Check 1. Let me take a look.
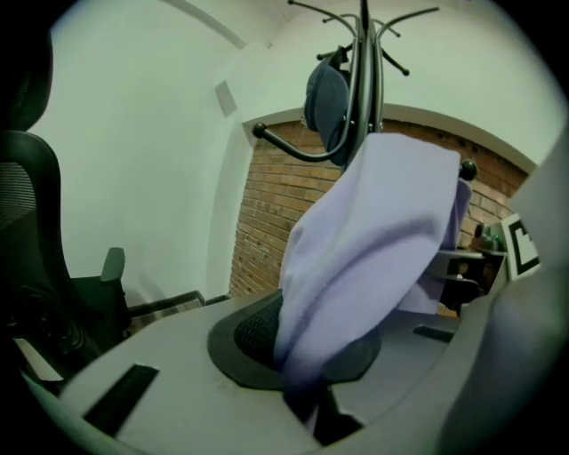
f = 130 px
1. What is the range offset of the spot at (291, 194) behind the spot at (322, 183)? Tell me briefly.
by 91 mm
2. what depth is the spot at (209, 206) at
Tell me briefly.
Maybe 785 mm.
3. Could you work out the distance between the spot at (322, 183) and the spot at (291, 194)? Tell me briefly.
173 mm or so.
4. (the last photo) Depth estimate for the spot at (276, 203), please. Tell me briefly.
That's 743 mm.
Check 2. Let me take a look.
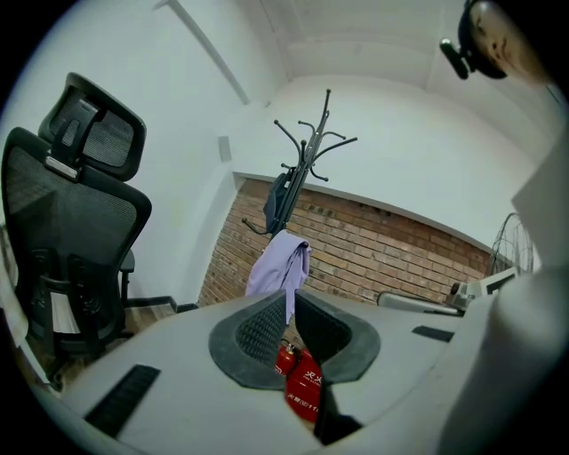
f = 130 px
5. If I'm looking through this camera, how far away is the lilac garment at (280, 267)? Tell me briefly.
Around 387 mm.
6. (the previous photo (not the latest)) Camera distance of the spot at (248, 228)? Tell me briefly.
About 868 mm.
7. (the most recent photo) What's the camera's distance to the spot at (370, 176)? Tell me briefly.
Somewhere near 697 mm.
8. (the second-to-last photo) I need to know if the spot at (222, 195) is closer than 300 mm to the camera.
no
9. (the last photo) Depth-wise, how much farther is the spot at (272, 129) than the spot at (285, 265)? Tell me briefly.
Depth difference is 669 mm.
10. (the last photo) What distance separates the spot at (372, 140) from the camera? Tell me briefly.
That's 737 mm.
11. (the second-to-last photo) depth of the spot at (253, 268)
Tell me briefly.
Its depth is about 842 mm.
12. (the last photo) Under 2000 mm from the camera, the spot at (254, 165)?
yes
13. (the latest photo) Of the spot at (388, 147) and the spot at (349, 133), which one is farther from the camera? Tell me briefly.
It's the spot at (349, 133).
